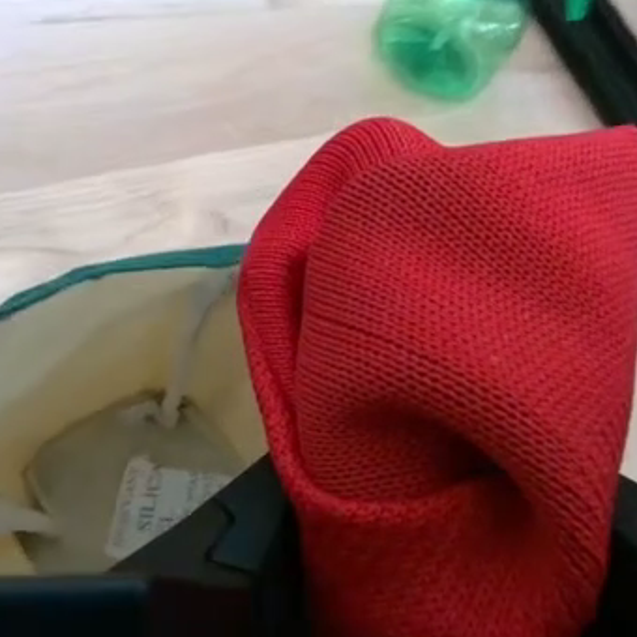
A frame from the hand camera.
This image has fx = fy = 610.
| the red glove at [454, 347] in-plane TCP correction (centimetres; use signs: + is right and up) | 0.2, 3.1 |
